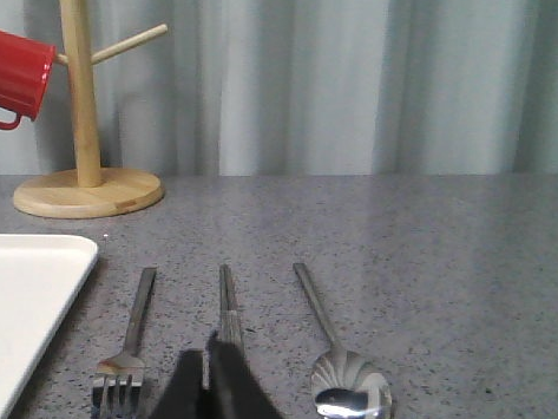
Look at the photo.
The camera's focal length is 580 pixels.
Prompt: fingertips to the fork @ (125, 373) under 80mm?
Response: No

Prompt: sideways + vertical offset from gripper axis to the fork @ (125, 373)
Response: Left by 39mm and down by 89mm

